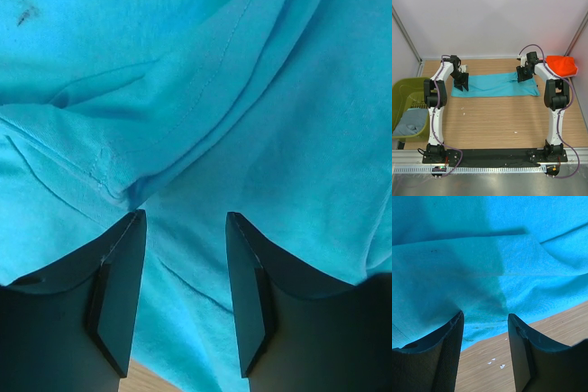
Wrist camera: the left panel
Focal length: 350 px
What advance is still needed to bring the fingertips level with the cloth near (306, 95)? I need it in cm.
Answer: 3.0cm
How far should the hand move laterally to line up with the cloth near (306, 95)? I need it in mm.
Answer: 48mm right
